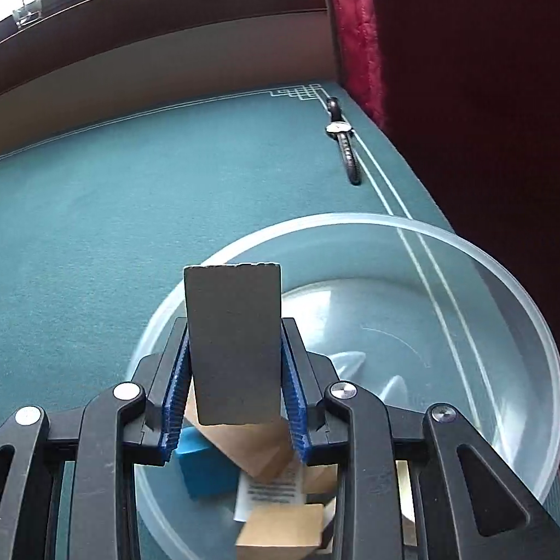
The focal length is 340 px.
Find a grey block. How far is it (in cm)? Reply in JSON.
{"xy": [234, 302], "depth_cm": 10.3}
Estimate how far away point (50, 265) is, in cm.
28.6
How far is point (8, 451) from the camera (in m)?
0.05
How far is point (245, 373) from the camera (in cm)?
10.1
